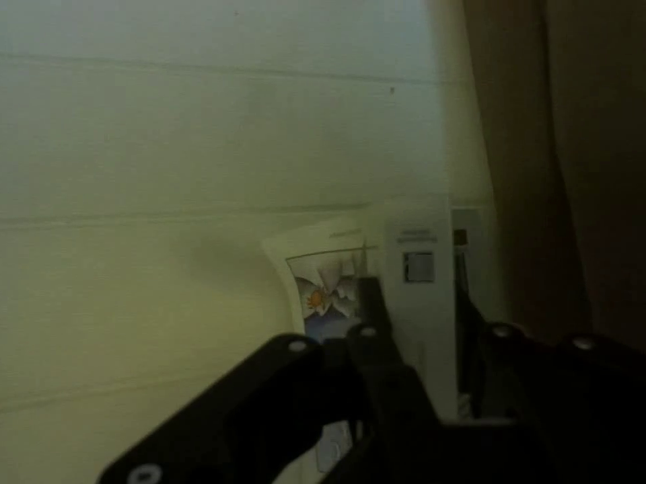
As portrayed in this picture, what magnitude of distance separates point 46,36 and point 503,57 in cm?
24.1

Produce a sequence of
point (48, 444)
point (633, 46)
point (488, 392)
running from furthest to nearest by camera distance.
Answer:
point (48, 444), point (633, 46), point (488, 392)

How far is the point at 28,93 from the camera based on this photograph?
240mm

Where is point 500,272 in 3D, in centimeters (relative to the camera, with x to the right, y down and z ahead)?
(11.0, 1.9, 30.5)

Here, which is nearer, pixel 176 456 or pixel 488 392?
pixel 176 456

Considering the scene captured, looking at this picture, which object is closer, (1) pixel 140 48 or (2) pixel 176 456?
(2) pixel 176 456

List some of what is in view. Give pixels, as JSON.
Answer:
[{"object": "pictured page", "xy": [326, 296]}]

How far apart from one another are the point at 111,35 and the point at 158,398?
0.611ft

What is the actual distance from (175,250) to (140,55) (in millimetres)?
105

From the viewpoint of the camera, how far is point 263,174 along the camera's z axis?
270mm

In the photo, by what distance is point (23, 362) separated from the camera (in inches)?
8.76

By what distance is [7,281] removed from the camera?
226 millimetres

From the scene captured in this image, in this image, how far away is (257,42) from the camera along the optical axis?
0.280m

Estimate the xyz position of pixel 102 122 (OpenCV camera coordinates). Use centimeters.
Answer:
(-11.1, -6.1, 24.9)

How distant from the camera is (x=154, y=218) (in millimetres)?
250

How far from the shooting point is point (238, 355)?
9.93 inches

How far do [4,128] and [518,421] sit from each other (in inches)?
9.89

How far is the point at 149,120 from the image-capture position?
25.6cm
